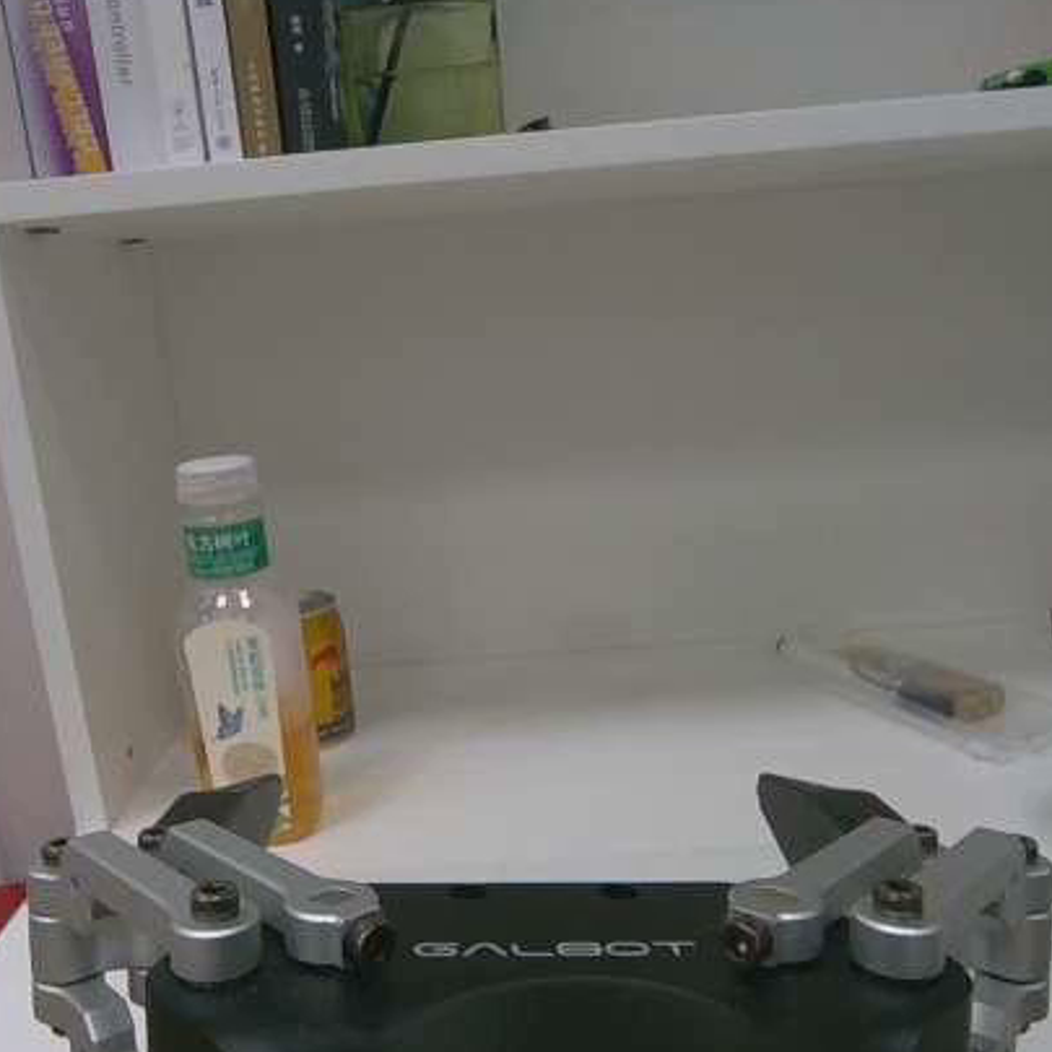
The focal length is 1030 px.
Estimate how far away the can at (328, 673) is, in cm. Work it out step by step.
Physical span ~ 9.7 cm
Edges: (318, 590), (337, 739)
Span in pixels = sqrt((337 - 318)**2 + (739 - 590)**2) = 150 px
Distance = focal length * physical span / span in pixels = 1030 * 9.7 / 150 = 66.6 cm
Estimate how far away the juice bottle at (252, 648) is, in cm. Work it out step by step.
Physical span ~ 6.1 cm
Edges: (179, 659), (300, 642)
Span in pixels = sqrt((300 - 179)**2 + (659 - 642)**2) = 122 px
Distance = focal length * physical span / span in pixels = 1030 * 6.1 / 122 = 51.5 cm
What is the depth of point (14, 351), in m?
0.500
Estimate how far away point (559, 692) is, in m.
0.712
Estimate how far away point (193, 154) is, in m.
0.524
